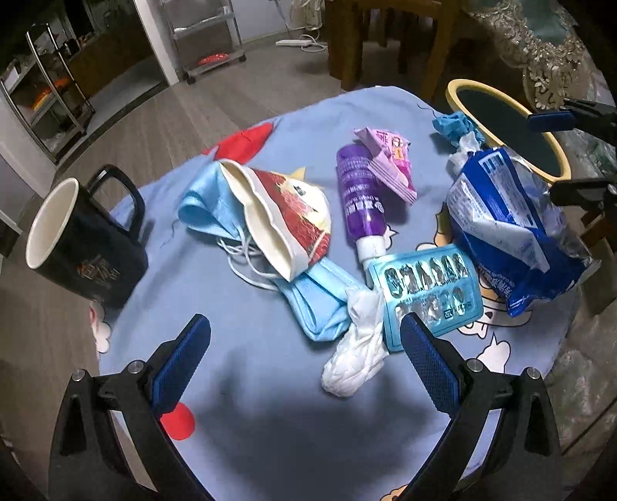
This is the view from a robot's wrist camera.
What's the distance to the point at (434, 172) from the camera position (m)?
0.216 m.
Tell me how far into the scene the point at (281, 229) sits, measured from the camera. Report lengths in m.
0.146 m.
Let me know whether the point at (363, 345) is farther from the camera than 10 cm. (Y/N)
Y.
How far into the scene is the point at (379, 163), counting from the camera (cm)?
16.4 cm.
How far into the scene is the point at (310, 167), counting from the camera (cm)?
22.7 cm.
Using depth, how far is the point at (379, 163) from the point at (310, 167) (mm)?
83 mm.
